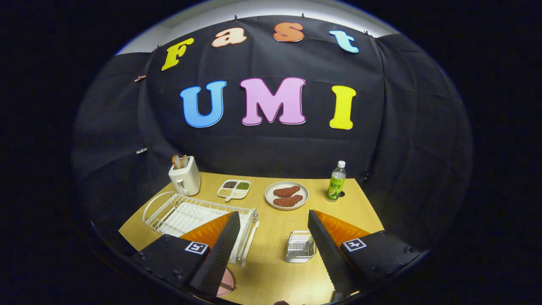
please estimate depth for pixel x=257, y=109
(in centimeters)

Its depth is about 71.7 centimeters.

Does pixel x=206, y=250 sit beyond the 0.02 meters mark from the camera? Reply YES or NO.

YES

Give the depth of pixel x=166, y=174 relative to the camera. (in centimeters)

I'd say 84.2 centimeters.

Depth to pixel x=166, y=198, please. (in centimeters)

Estimated at 56.0 centimeters.

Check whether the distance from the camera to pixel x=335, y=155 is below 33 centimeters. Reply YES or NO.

NO

